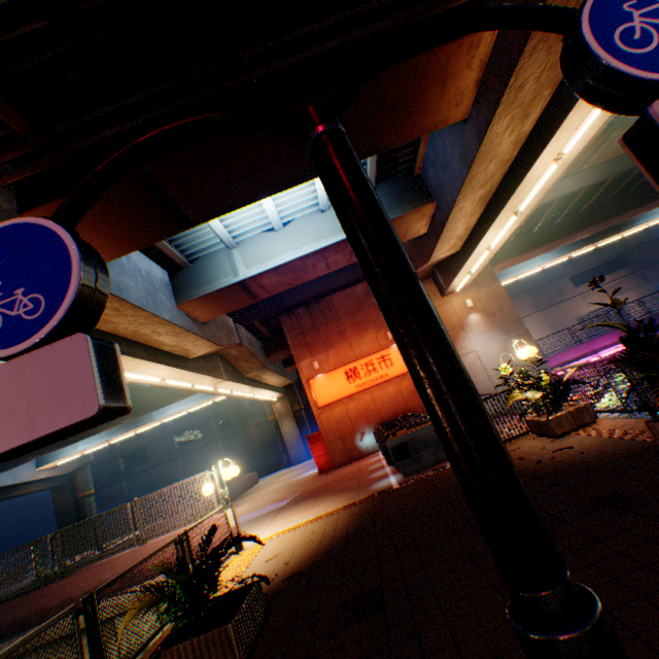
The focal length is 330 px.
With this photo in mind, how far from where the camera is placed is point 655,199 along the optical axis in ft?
73.3

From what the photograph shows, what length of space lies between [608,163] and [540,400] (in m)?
20.1

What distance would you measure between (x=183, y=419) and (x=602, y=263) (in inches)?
2324

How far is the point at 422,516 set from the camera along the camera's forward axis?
5.86 metres

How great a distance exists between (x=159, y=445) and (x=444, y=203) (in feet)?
148

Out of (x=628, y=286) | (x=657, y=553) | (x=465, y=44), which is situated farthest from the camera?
(x=628, y=286)

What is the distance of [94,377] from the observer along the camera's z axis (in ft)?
3.59

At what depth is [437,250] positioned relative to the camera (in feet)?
43.9

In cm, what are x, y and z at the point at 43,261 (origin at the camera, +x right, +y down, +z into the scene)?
(-106, -25, 122)

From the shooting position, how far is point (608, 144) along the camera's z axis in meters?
12.3

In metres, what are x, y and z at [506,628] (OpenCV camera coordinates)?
(1.47, 2.49, 2.74)

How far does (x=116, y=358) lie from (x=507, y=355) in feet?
62.6

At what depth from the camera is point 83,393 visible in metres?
1.08

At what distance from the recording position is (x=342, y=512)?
821 cm

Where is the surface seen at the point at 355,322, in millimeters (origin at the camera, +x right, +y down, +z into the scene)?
(1478, -377, 18547)

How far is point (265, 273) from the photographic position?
1158 cm

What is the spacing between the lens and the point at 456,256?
48.3 ft

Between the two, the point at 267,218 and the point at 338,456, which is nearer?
the point at 267,218

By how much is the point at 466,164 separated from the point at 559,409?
6.59 metres

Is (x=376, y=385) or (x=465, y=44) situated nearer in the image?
(x=465, y=44)

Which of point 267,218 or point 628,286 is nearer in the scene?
point 267,218

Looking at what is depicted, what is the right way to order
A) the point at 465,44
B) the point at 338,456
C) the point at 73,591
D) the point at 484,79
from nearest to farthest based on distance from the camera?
1. the point at 465,44
2. the point at 484,79
3. the point at 73,591
4. the point at 338,456

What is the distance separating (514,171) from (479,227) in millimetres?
2868
